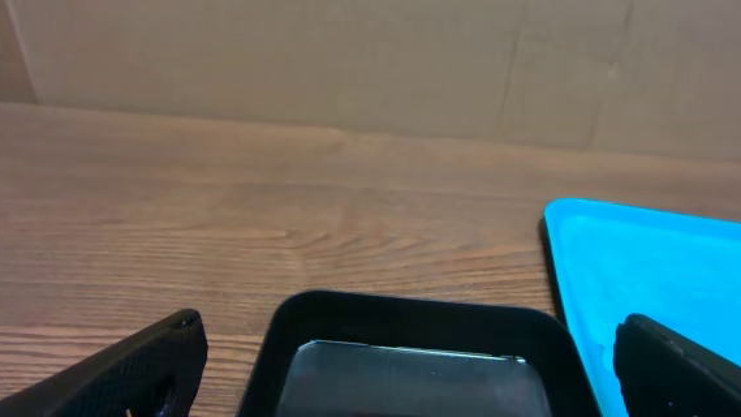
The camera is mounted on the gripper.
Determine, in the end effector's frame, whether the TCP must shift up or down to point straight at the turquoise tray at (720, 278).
It's down.

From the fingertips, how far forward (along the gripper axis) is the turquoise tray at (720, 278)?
Estimated 9.6 inches.

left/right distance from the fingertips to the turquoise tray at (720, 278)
My estimate is 11.4 inches to the right.

